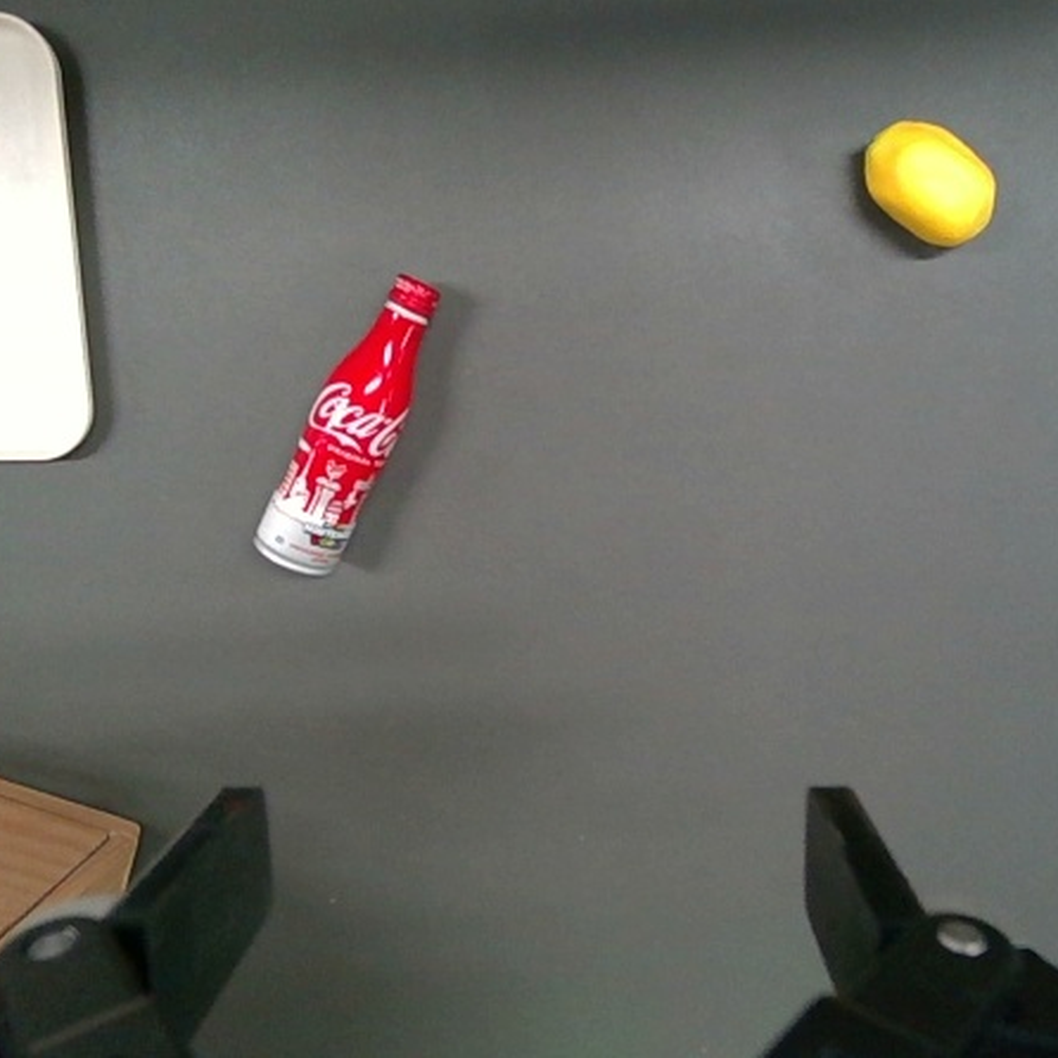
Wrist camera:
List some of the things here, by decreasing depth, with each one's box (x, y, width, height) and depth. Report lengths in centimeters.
1. red coca-cola bottle: [254, 275, 185, 301]; 52.4 cm
2. yellow lemon: [866, 121, 130, 126]; 50.7 cm

